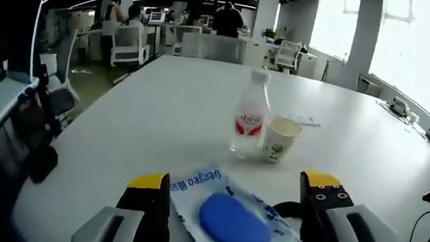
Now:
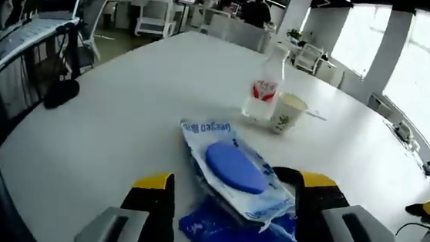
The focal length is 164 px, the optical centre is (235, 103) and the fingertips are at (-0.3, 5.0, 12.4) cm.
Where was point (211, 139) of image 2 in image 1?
[202, 193]
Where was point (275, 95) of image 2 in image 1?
[263, 126]
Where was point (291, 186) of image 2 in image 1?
[297, 219]
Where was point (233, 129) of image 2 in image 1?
[224, 174]
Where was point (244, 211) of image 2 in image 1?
out of view
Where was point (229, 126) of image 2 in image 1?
[218, 172]
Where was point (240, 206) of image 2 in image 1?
out of view
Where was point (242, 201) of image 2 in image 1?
out of view
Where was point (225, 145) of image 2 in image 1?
[219, 197]
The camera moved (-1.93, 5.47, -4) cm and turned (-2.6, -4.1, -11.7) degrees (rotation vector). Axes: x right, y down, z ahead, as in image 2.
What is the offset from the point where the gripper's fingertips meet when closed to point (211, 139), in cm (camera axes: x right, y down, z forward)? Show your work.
Match in image 1: (202, 193)
Lens distortion: too large to triangulate
Depth ≈ 27.0 cm
Right of the camera = (x − centre x) × depth / focal length = (211 − 235) × 27.0 / 164 = -4.0 cm
Down from the camera = (y − centre y) × depth / focal length = (139 − 103) × 27.0 / 164 = 5.9 cm
From the fingertips = (right, down, depth) − fingertips = (-4.0, 5.9, 27.0) − (-0.3, 5.0, 12.4) = (-3.7, 0.9, 14.6) cm
Between the fingers? no
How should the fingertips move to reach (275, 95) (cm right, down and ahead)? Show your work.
Match in image 1: (263, 126)
Lens distortion: small
Corrected for the turn = (263, 126) rotated by (2.6, 4.1, 11.7) degrees = (270, 125)
Shift in y = 125 − 95 = 30 px
Pixels from centre = 125 − 103 = 22 px
Depth = (focal length × move down − pixels from centre × move ahead) / shift = (164 × 5.47 − 22 × (-4)) / 30 = (897.08 − (-88)) / 30 = 985.08 / 30 = 32.8 cm
Right of the camera ≈ 8.2 cm
Down from the camera ≈ -1.5 cm
From the fingertips = (right, down, depth) − fingertips = (8.2, -1.5, 32.8) − (-0.3, 5.0, 12.4) = (8.5, -6.5, 20.4) cm
Between the fingers? no
